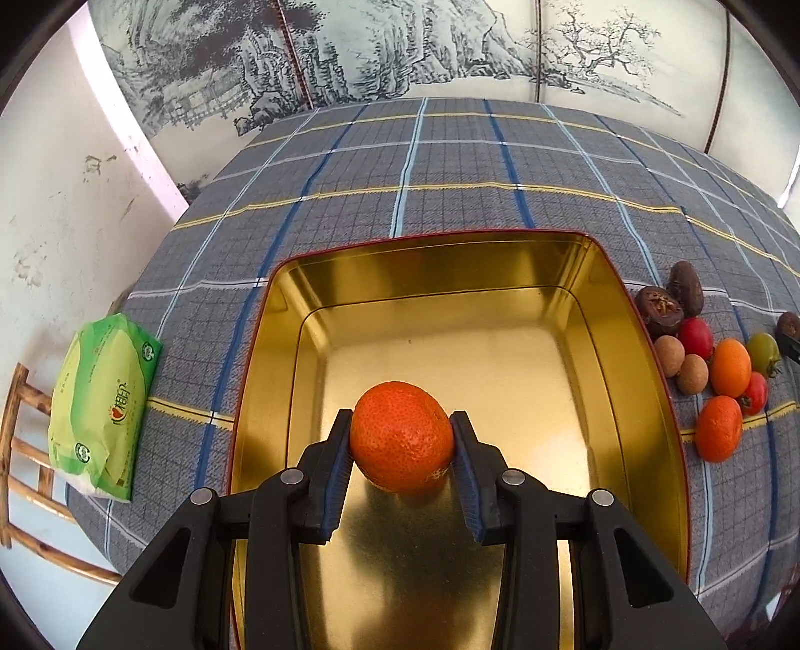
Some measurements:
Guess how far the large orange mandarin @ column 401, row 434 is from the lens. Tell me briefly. Looks like 94 millimeters.
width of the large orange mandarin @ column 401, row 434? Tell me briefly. Looks like 35 millimeters.
